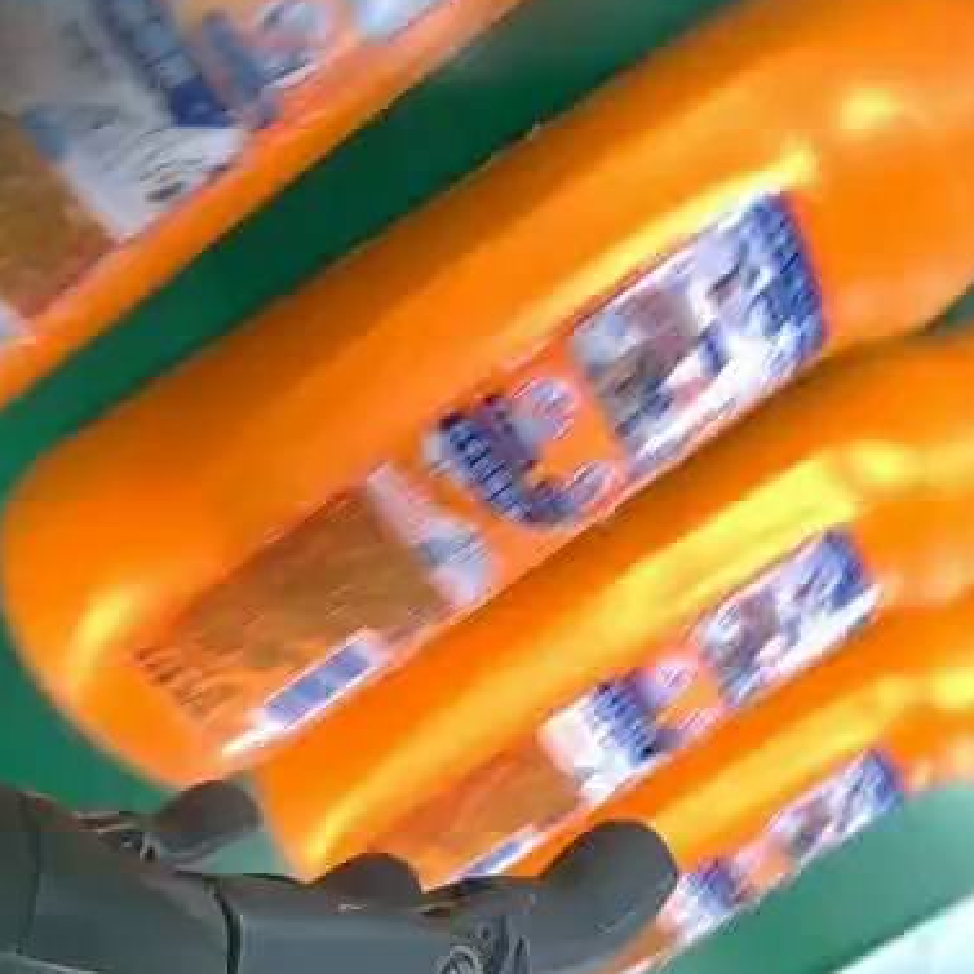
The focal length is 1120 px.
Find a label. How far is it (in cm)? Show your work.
Position in the image: (520, 468)
Edge pixels: (186, 712), (808, 259)
Apparent size = √((808 - 186)² + (712 - 259)²) = 769 px
Real size ≈ 15.7 cm
Depth = focal length · real size / apparent size = 1120 · 15.7 / 769 = 22.9 cm
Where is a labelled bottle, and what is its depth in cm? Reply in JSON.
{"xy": [856, 505], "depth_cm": 29.6}
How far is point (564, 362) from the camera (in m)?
0.218
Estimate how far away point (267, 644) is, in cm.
23.2
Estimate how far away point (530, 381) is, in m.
0.218
